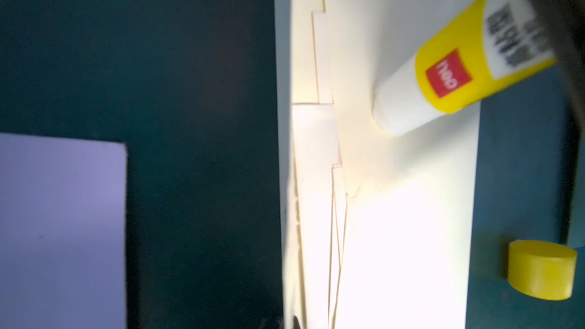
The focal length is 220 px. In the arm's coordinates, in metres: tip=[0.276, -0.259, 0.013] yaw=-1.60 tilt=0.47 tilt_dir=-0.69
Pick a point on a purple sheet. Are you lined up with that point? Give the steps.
Purple sheet: pixel (44, 255)
Where the gripper would land: (285, 315)
Offset right in the picture ≈ -0.080 m
Offset up in the picture ≈ 0.035 m
Picture right, in the arm's axes = (cos(yaw), sin(yaw)) = (cos(-1.60), sin(-1.60)) = (-0.029, -1.000)
Picture up, in the arm's axes = (-sin(yaw), cos(yaw)) = (1.000, -0.029)
Move = offset right × picture right + offset up × picture up = -0.080 × (-0.029, -1.000) + 0.035 × (1.000, -0.029) = (0.037, 0.079) m
Goal = tip + move = (0.276, -0.259) + (0.037, 0.079) = (0.313, -0.180) m
Distance to move = √(0.037² + 0.079²) = 0.087 m
Lined up (within 0.02 m)? 0.087 ≥ 0.02, so no
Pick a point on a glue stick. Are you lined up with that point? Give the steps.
Glue stick: pixel (451, 69)
Where the gripper would land: (285, 315)
Offset right in the picture ≈ 0.045 m
Offset up in the picture ≈ 0.088 m
Picture right, in the arm's axes = (cos(yaw), sin(yaw)) = (cos(-1.60), sin(-1.60)) = (-0.029, -1.000)
Picture up, in the arm's axes = (-sin(yaw), cos(yaw)) = (1.000, -0.029)
Move = offset right × picture right + offset up × picture up = 0.045 × (-0.029, -1.000) + 0.088 × (1.000, -0.029) = (0.087, -0.048) m
Goal = tip + move = (0.276, -0.259) + (0.087, -0.048) = (0.363, -0.307) m
Distance to move = √(0.087² + (-0.048)²) = 0.099 m
Lined up (within 0.02 m)? 0.099 ≥ 0.02, so no
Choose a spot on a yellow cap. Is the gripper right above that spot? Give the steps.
Yellow cap: pixel (540, 270)
Where the gripper would land: (285, 315)
Offset right in the picture ≈ 0.144 m
Offset up in the picture ≈ 0.007 m
Picture right, in the arm's axes = (cos(yaw), sin(yaw)) = (cos(-1.60), sin(-1.60)) = (-0.029, -1.000)
Picture up, in the arm's axes = (-sin(yaw), cos(yaw)) = (1.000, -0.029)
Move = offset right × picture right + offset up × picture up = 0.144 × (-0.029, -1.000) + 0.007 × (1.000, -0.029) = (0.003, -0.144) m
Goal = tip + move = (0.276, -0.259) + (0.003, -0.144) = (0.279, -0.403) m
Distance to move = √(0.003² + (-0.144)²) = 0.144 m
Lined up (within 0.02 m)? 0.144 ≥ 0.02, so no
